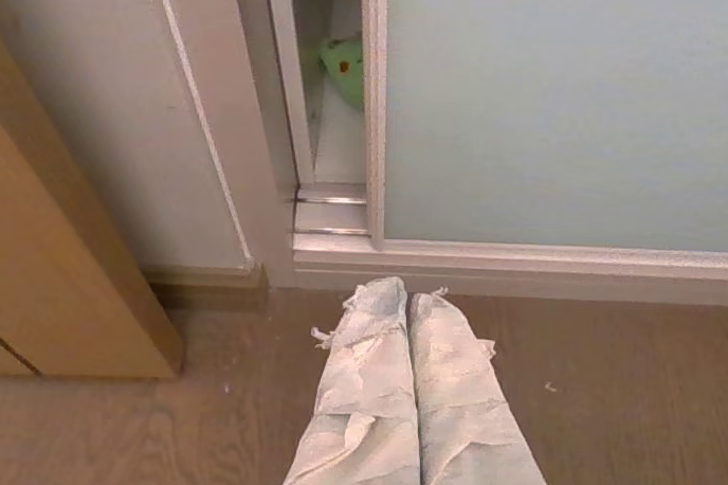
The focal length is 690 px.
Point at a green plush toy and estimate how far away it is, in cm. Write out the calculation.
Position in the image: (341, 52)
Opposite edges: (340, 39), (342, 99)
Size in the image = √((342 - 340)² + (99 - 39)²) = 60 px
Actual size ≈ 6.4 cm
Depth = focal length · actual size / size in the image = 690 · 6.4 / 60 = 73.6 cm
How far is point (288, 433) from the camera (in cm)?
74.0
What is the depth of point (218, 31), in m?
0.482
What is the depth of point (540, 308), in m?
0.798
